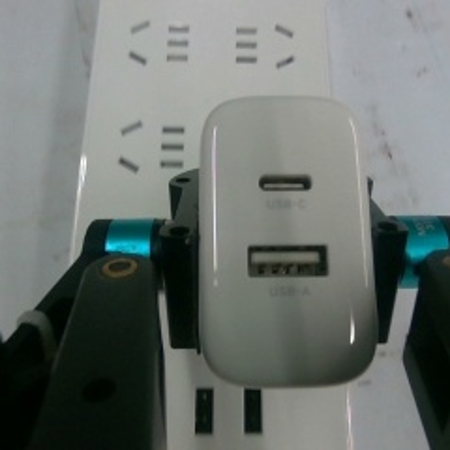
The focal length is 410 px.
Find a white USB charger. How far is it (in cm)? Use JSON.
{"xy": [287, 244], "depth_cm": 8.1}
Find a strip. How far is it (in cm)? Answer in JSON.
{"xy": [212, 57], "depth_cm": 14.9}
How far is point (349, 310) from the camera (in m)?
0.078
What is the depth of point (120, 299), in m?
0.068
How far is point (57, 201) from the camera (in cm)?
16.2
